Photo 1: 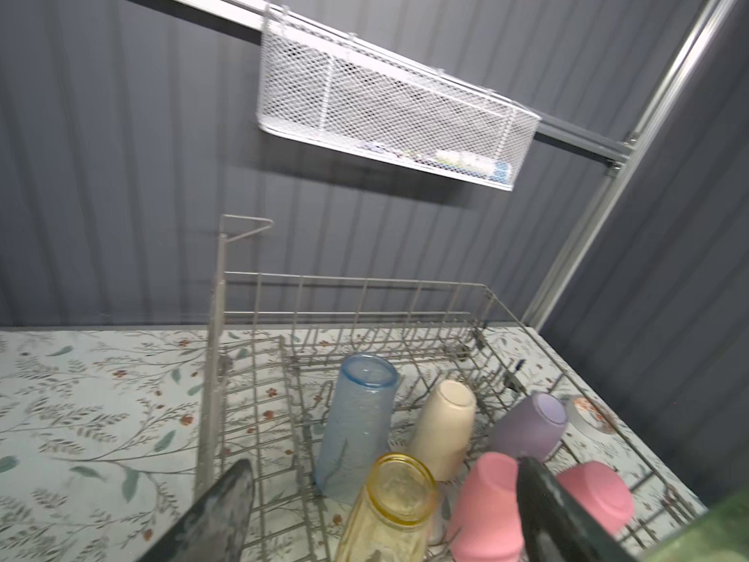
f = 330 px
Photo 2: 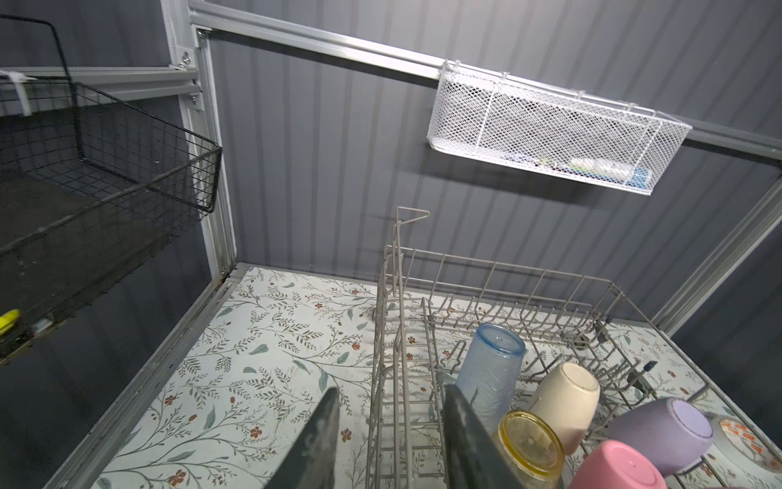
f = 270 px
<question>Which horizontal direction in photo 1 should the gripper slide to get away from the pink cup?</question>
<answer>left</answer>
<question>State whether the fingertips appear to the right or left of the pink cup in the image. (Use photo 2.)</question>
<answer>left</answer>
